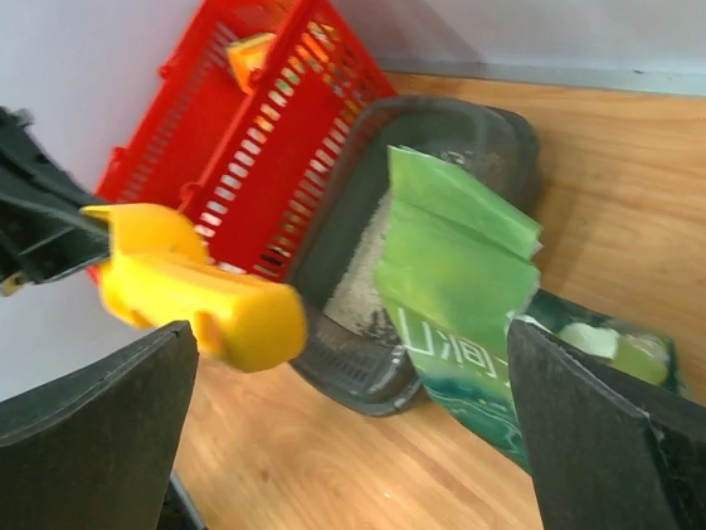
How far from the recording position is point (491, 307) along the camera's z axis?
31.7 centimetres

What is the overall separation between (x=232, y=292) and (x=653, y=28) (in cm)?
54.3

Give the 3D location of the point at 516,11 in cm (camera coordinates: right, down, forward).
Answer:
(18.3, -28.3, 60.2)

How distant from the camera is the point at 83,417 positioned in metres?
0.085

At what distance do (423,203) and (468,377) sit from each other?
13.1 cm

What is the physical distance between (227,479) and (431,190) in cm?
57.0

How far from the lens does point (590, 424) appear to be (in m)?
0.094

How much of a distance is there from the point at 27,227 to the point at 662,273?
492mm

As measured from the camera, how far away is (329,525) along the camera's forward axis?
600 mm

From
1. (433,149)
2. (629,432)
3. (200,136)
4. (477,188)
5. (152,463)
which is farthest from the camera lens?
(200,136)

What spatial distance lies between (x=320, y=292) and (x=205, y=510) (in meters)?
0.344

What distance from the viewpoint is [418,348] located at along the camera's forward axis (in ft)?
1.300

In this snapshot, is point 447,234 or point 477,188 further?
point 447,234

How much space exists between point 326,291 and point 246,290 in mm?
585

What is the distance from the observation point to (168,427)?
0.123m

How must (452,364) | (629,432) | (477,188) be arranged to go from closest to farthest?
(629,432) → (477,188) → (452,364)

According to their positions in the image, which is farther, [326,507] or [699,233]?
[326,507]

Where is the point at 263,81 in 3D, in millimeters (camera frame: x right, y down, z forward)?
(-101, -207, 610)

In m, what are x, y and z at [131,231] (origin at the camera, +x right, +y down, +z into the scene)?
(-0.095, -0.014, 0.231)

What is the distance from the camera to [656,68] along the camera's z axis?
1.850 ft

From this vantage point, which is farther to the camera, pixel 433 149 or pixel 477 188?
pixel 433 149

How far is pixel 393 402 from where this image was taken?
1.716 ft

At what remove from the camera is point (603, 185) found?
0.542 meters
